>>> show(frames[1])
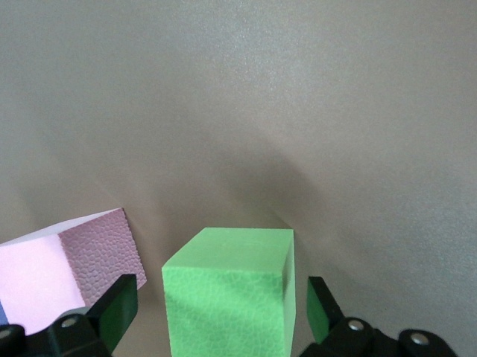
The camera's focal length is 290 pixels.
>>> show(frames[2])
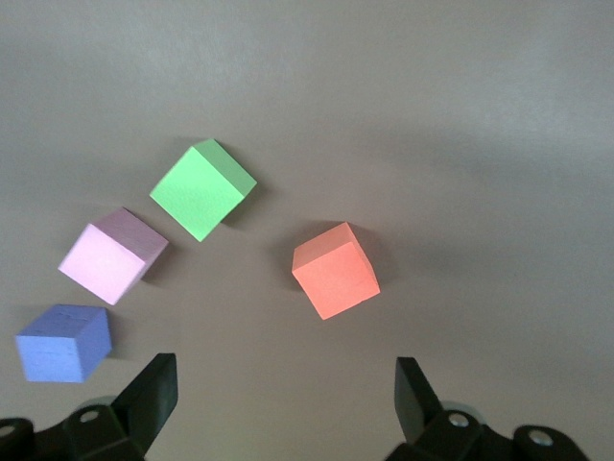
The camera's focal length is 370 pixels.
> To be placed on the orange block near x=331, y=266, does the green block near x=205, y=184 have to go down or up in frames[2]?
Down.
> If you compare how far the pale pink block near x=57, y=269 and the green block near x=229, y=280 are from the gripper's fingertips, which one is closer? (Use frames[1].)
The green block.
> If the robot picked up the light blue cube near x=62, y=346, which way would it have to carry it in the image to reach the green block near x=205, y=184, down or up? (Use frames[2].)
Up.
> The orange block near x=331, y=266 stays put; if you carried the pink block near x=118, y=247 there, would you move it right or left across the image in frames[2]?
Right.
